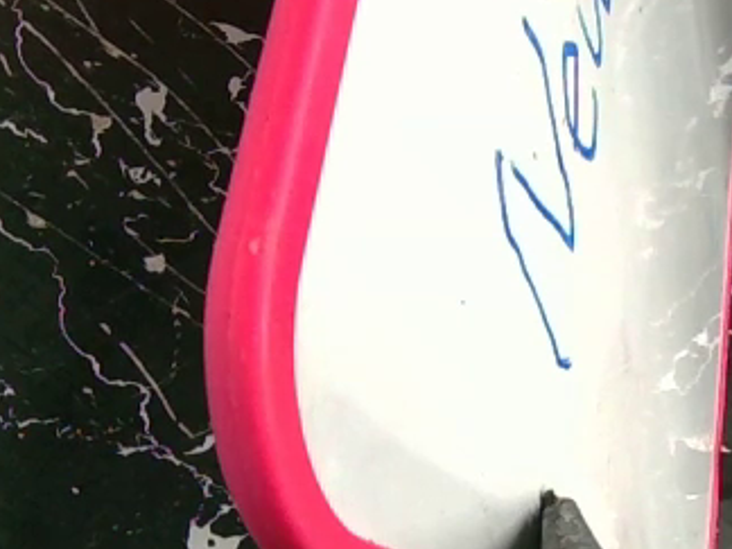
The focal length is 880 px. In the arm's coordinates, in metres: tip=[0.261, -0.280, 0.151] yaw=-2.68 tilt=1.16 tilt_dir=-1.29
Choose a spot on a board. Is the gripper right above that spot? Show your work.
Board: at (471, 276)
Where the gripper would land: (466, 522)
Gap right in the image ≈ -0.017 m
Gap up in the image ≈ 0.025 m
Image right, in the arm's axes = (cos(yaw), sin(yaw)) = (cos(-2.68), sin(-2.68)) = (-0.895, -0.445)
Image up, in the arm's axes = (-sin(yaw), cos(yaw)) = (0.445, -0.895)
Move = gap right * image right + gap up * image up = -0.017 * (-0.895, -0.445) + 0.025 * (0.445, -0.895) = (0.026, -0.015) m
New position = tip + move = (0.261, -0.280) + (0.026, -0.015) = (0.287, -0.295) m
Length of the move = sqrt(0.026^2 + (-0.015)^2) = 0.030 m
Lined up (within 0.02 m)? 0.030 >= 0.02, so no
